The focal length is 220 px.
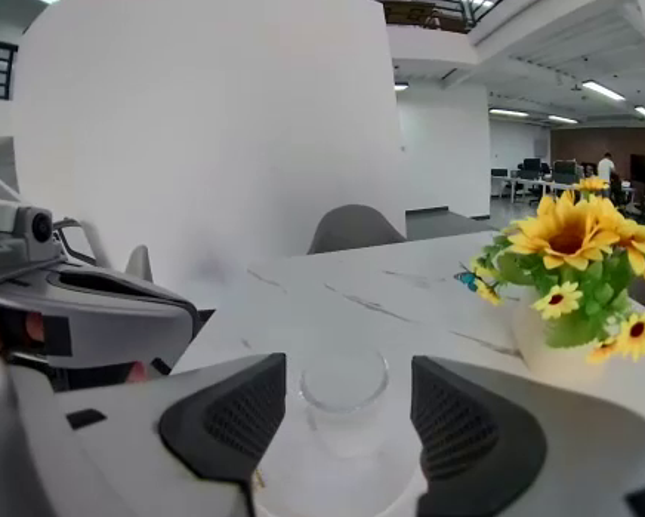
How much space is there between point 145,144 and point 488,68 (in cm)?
409.0

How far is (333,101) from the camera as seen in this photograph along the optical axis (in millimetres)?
1123

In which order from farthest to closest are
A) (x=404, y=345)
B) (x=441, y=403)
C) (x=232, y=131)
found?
1. (x=232, y=131)
2. (x=404, y=345)
3. (x=441, y=403)

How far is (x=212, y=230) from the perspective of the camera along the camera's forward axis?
1398mm

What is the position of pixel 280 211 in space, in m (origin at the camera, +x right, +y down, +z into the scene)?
(-0.261, -0.289, 1.353)

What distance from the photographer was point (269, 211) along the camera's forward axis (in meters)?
1.35

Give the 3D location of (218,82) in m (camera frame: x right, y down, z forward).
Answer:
(-0.638, -1.029, 1.065)

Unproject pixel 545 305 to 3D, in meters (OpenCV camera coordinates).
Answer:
(0.164, 0.037, 0.120)

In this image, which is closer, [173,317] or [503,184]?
[173,317]

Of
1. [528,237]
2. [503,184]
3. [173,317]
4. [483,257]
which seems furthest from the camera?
[503,184]

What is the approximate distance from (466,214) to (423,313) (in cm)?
456.4

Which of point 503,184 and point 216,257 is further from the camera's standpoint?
point 503,184

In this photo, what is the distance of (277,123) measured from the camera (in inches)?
46.12

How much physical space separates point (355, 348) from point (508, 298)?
0.25m

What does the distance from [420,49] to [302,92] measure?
2.30 meters

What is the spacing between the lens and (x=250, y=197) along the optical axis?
132.5 cm

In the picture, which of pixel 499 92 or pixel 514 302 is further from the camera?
pixel 499 92

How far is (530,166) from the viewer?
358.6cm

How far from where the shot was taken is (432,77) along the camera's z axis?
301.5 cm

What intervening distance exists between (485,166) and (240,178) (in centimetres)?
446.4

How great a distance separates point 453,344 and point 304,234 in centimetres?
122.9

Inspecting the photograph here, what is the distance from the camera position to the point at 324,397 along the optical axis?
0.20 metres

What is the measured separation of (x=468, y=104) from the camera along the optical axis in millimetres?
3147
